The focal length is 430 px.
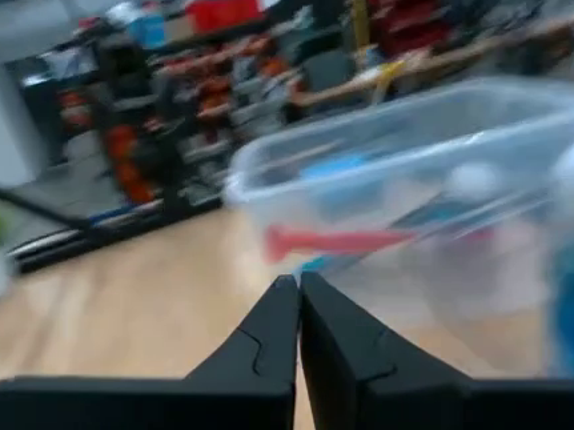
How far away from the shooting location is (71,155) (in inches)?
105.40

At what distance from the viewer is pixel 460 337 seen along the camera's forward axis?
13.12 inches

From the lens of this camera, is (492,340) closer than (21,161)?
Yes

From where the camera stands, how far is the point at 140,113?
0.57m

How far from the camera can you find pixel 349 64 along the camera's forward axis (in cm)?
244.5

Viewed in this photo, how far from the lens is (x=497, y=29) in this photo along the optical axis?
266.1 centimetres

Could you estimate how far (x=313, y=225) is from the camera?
1.105ft

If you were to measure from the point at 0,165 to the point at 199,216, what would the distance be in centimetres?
534.0

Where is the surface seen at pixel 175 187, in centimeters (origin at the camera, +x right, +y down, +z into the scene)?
(-19.4, -4.8, 73.2)

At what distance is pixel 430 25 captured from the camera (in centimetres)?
445.5

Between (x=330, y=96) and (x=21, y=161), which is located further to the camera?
(x=21, y=161)

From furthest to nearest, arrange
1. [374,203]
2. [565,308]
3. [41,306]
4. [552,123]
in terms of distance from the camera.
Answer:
[41,306], [374,203], [552,123], [565,308]

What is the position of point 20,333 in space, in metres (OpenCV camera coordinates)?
(-0.324, 0.144, 0.496)

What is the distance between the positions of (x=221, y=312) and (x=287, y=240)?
0.468ft

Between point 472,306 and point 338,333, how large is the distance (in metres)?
0.32

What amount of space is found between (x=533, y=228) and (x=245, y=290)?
276mm

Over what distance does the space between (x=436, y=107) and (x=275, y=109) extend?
77.02 inches

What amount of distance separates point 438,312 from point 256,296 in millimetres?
181

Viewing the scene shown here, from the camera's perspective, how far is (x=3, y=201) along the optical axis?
0.66 metres

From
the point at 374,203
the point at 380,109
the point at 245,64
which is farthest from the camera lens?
the point at 245,64

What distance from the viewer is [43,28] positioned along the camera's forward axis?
175.11 inches

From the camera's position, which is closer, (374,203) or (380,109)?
(374,203)

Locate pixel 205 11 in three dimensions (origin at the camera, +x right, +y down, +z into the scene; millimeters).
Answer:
(-415, -1036, 2159)
